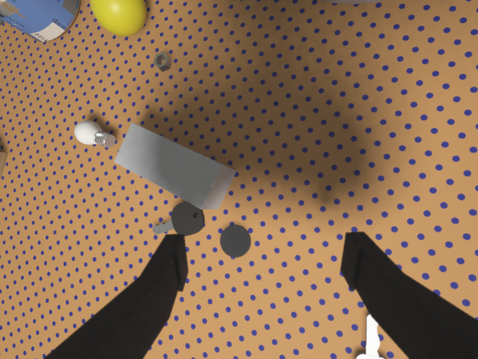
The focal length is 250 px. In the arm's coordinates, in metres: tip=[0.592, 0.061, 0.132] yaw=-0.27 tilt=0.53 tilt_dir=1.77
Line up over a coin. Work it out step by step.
Coin: pixel (235, 241)
Spot straight below the gripper: (277, 239)
Gap right in the picture ≈ -0.031 m
Gap up in the picture ≈ -0.002 m
Picture right, in the arm's axes = (cos(yaw), sin(yaw)) = (cos(-0.27), sin(-0.27)) = (0.964, -0.267)
Picture up, in the arm's axes = (-sin(yaw), cos(yaw)) = (0.267, 0.964)
Move = gap right * picture right + gap up * picture up = -0.031 * (0.964, -0.267) + (-0.002) * (0.267, 0.964) = (-0.030, 0.006) m
Goal = tip + move = (0.592, 0.061) + (-0.030, 0.006) = (0.562, 0.067) m
Distance to move = sqrt((-0.030)^2 + 0.006^2) = 0.031 m
Lined up to begin with (within 0.02 m)? 0.031 >= 0.02, so no
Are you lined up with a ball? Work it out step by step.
Ball: pixel (120, 16)
Spot straight below the gripper: (277, 239)
Gap right in the picture ≈ -0.114 m
Gap up in the picture ≈ 0.173 m
Picture right, in the arm's axes = (cos(yaw), sin(yaw)) = (cos(-0.27), sin(-0.27)) = (0.964, -0.267)
Picture up, in the arm's axes = (-sin(yaw), cos(yaw)) = (0.267, 0.964)
Move = gap right * picture right + gap up * picture up = -0.114 * (0.964, -0.267) + 0.173 * (0.267, 0.964) = (-0.064, 0.197) m
Goal = tip + move = (0.592, 0.061) + (-0.064, 0.197) = (0.528, 0.258) m
Distance to move = sqrt((-0.064)^2 + 0.197^2) = 0.207 m
Lined up (within 0.02 m)? 0.207 >= 0.02, so no
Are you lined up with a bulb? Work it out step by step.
Bulb: pixel (92, 134)
Spot straight below the gripper: (277, 239)
Gap right in the picture ≈ -0.149 m
Gap up in the picture ≈ 0.084 m
Picture right, in the arm's axes = (cos(yaw), sin(yaw)) = (cos(-0.27), sin(-0.27)) = (0.964, -0.267)
Picture up, in the arm's axes = (-sin(yaw), cos(yaw)) = (0.267, 0.964)
Move = gap right * picture right + gap up * picture up = -0.149 * (0.964, -0.267) + 0.084 * (0.267, 0.964) = (-0.121, 0.121) m
Goal = tip + move = (0.592, 0.061) + (-0.121, 0.121) = (0.471, 0.182) m
Distance to move = sqrt((-0.121)^2 + 0.121^2) = 0.171 m
Lined up (within 0.02 m)? 0.171 >= 0.02, so no
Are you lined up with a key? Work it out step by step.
Key: pixel (183, 220)
Spot straight below the gripper: (277, 239)
Gap right in the picture ≈ -0.072 m
Gap up in the picture ≈ 0.013 m
Picture right, in the arm's axes = (cos(yaw), sin(yaw)) = (cos(-0.27), sin(-0.27)) = (0.964, -0.267)
Picture up, in the arm's axes = (-sin(yaw), cos(yaw)) = (0.267, 0.964)
Move = gap right * picture right + gap up * picture up = -0.072 * (0.964, -0.267) + 0.013 * (0.267, 0.964) = (-0.066, 0.032) m
Goal = tip + move = (0.592, 0.061) + (-0.066, 0.032) = (0.526, 0.093) m
Distance to move = sqrt((-0.066)^2 + 0.032^2) = 0.073 m
Lined up (within 0.02 m)? 0.073 >= 0.02, so no
